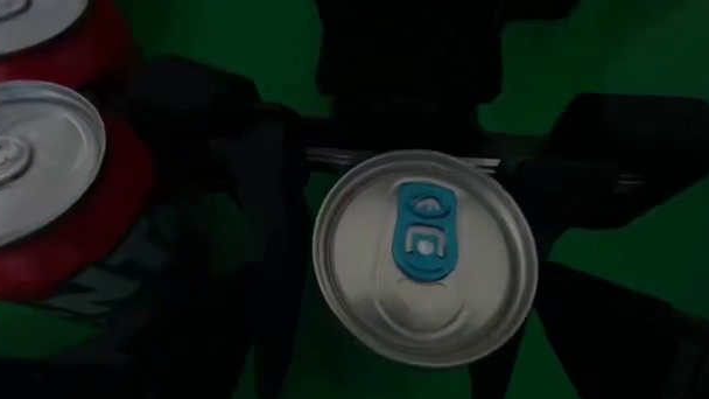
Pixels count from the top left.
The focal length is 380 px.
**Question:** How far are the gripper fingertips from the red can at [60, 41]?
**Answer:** 133mm.

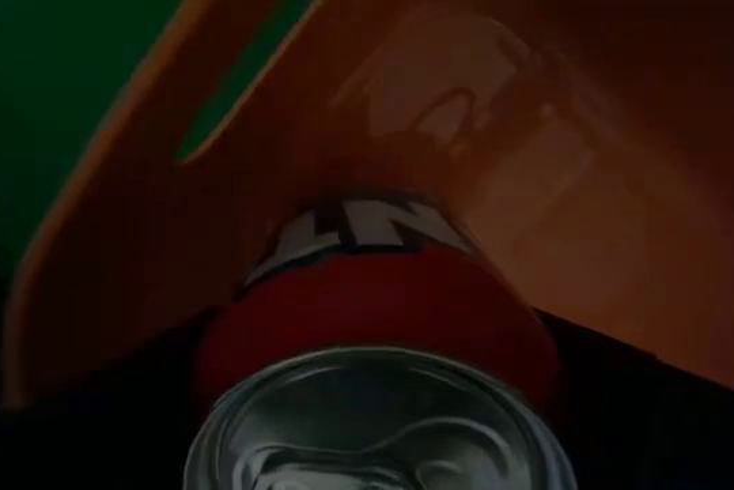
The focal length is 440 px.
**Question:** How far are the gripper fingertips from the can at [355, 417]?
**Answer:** 40mm.

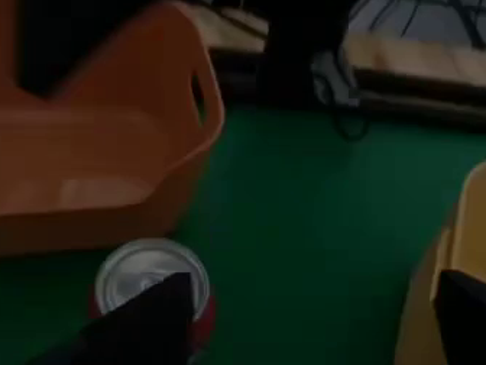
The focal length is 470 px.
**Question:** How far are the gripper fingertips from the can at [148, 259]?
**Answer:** 145mm.

